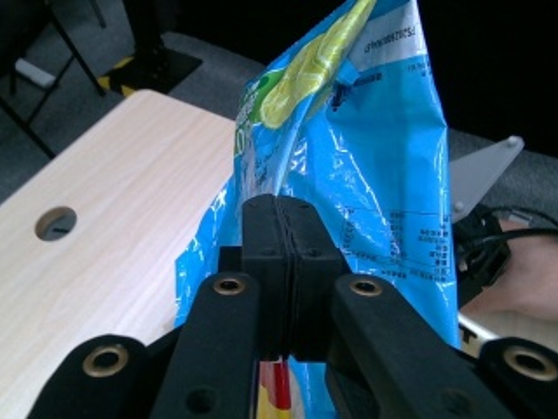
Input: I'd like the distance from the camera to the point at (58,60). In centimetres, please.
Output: ~167.3 centimetres
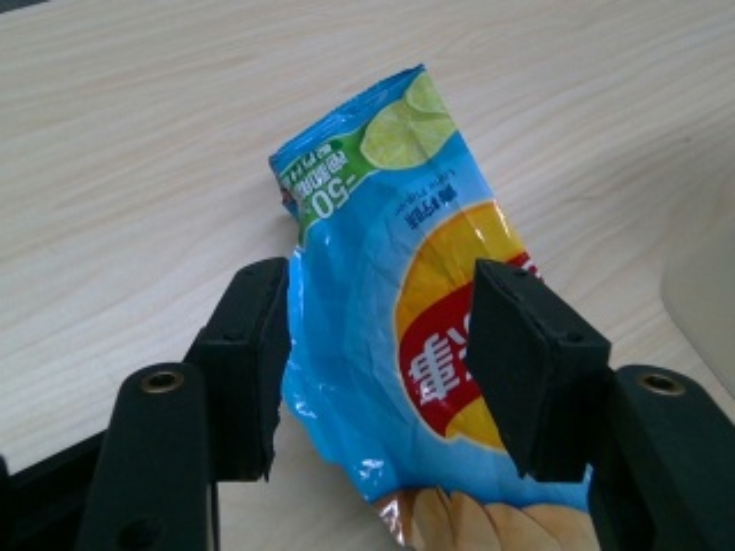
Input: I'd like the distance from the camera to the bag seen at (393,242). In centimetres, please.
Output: ~17.0 centimetres
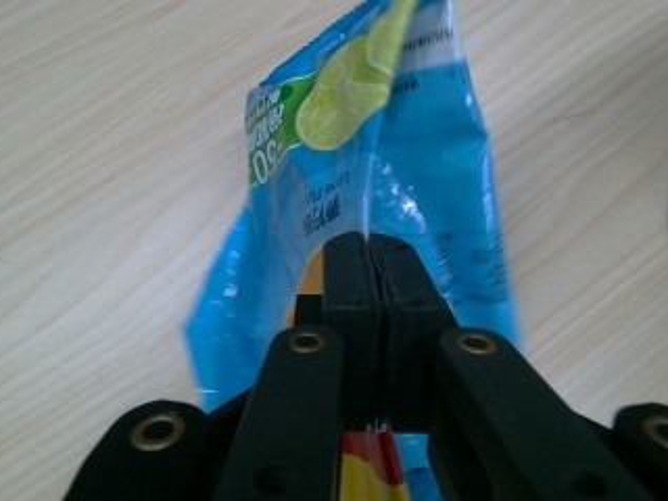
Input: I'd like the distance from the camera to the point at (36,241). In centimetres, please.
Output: ~21.5 centimetres
